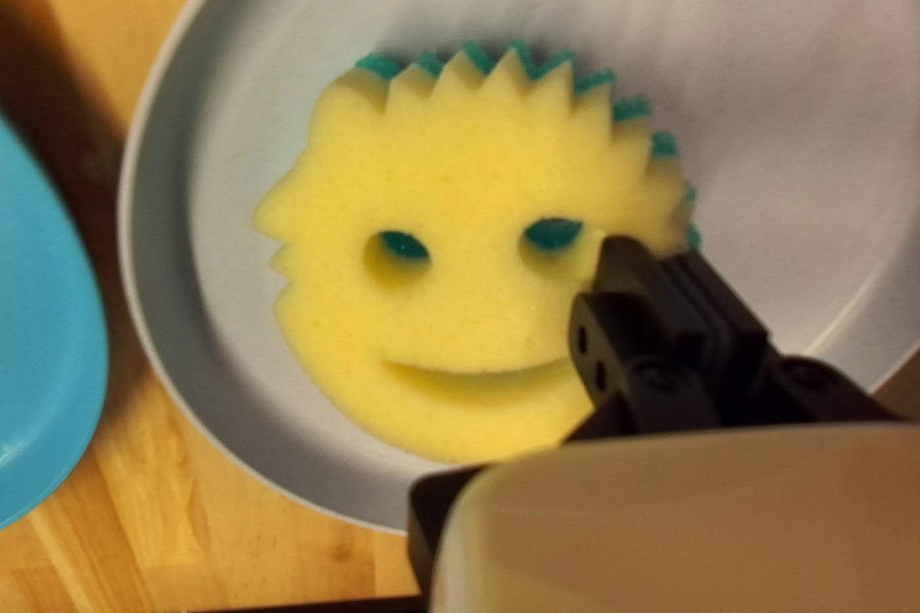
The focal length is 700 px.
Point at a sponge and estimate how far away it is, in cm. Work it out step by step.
Location: (460, 305)
Opposite edges: (354, 423), (571, 54)
Size in pixels = √((571 - 354)² + (423 - 54)²) = 428 px
True size ≈ 10.2 cm
Depth = focal length · true size / size in pixels = 700 · 10.2 / 428 = 16.7 cm
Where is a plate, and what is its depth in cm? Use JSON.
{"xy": [788, 109], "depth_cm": 19.7}
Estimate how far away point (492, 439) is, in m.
0.177
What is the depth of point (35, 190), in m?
0.171
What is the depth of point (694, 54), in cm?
18.5
